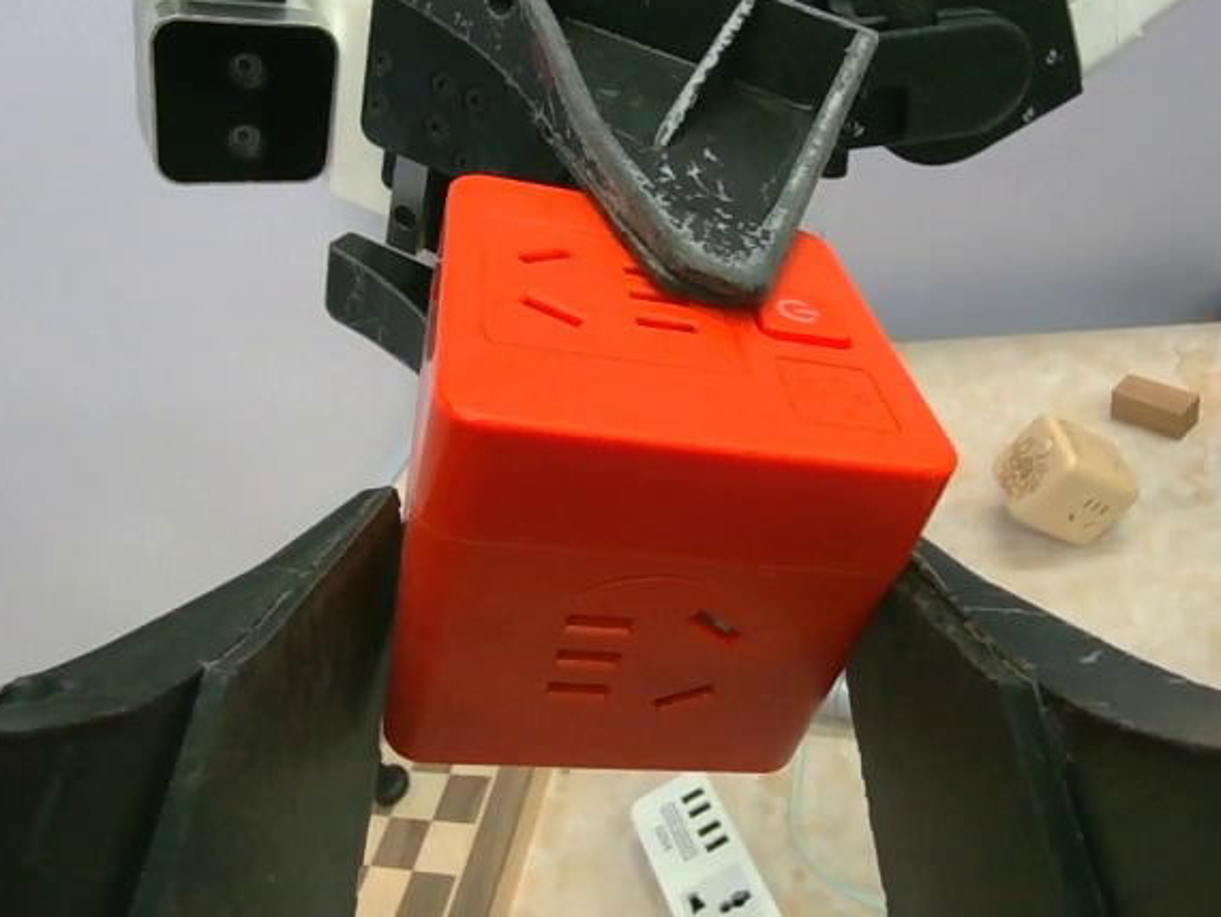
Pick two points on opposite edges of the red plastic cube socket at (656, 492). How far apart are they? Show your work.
Actual size ≈ 5.9 cm
Edges: (414, 465), (925, 524)
Size in the image = √((925 − 414)² + (524 − 465)²) = 514 px
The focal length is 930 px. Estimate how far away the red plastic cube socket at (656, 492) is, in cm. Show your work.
Depth = focal length × actual size / size in the image = 930 × 5.9 / 514 = 10.7 cm
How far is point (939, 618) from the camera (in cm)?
9.9
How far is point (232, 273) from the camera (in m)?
0.77
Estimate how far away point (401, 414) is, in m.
0.94
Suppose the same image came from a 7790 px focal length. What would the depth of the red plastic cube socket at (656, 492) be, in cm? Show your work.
Depth = focal length × actual size / size in the image = 7790 × 5.9 / 514 = 89.4 cm
